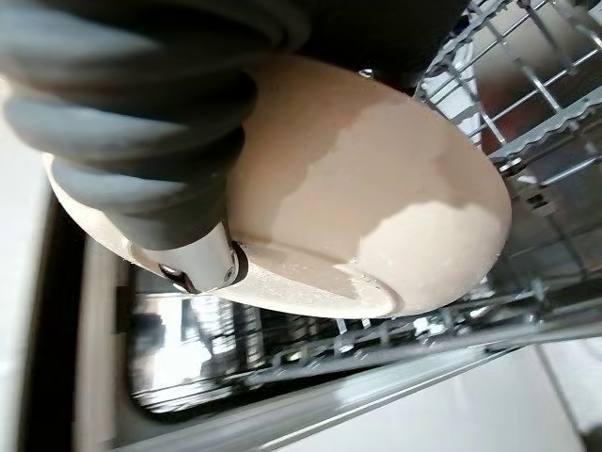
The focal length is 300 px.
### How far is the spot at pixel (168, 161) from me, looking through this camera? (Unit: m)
About 0.056 m

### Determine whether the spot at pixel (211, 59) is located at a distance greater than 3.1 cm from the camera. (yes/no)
Yes

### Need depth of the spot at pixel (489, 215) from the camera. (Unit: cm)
About 9.6 cm

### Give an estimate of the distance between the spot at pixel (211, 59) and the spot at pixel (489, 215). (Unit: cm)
About 9.4 cm

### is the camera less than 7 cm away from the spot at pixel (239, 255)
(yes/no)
No

